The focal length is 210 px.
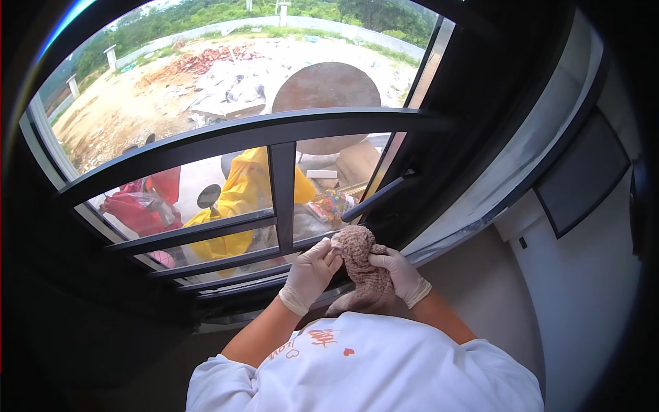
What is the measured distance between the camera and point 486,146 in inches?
9.02

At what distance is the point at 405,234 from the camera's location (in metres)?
0.457

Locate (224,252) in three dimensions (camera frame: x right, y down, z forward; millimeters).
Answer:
(-441, 197, 832)

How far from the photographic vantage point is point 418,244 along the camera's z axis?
1208 mm

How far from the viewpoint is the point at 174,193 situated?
47.61 inches

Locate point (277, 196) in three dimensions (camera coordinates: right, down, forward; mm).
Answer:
(-51, -11, 219)

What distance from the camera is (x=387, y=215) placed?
42.0cm

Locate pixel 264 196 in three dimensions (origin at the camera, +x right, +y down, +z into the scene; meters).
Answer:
(-0.326, -0.054, 1.086)

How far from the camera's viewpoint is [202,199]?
2.144 ft

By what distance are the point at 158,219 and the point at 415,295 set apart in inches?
56.35

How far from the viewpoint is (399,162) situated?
288mm

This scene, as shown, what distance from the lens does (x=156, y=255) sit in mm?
974

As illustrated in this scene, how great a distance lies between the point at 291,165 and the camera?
186 mm
